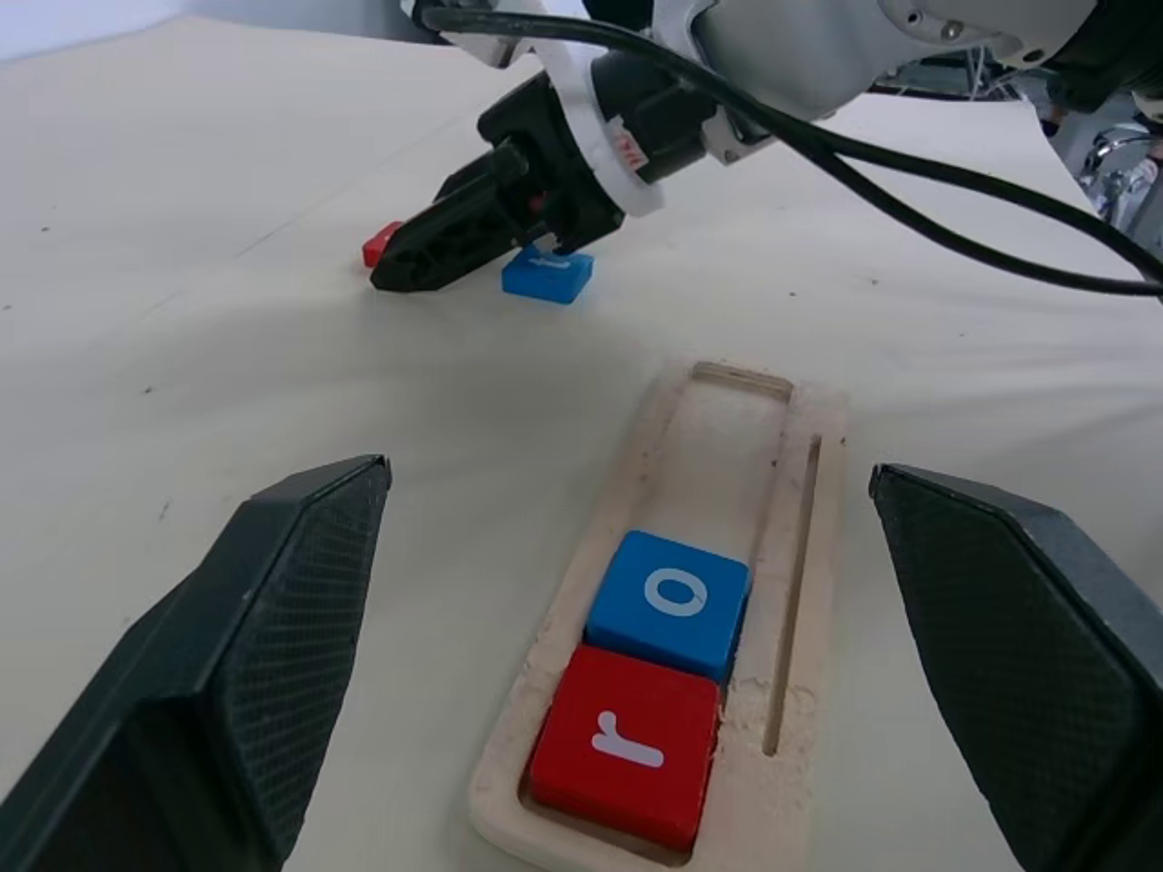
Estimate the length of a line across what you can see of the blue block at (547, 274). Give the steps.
Physical size ≈ 3.2 cm
Endpoints: (506, 265), (588, 283)
Size in pixels = √((588 - 506)² + (283 - 265)²) = 84 px
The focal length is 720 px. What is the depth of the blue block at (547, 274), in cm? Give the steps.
Depth = focal length · physical size / size in pixels = 720 · 3.2 / 84 = 27.4 cm
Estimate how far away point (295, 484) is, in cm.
8.4
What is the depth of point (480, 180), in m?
0.255
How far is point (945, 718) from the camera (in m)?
0.083
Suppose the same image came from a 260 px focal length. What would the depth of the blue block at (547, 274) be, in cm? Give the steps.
Depth = focal length · physical size / size in pixels = 260 · 3.2 / 84 = 9.9 cm
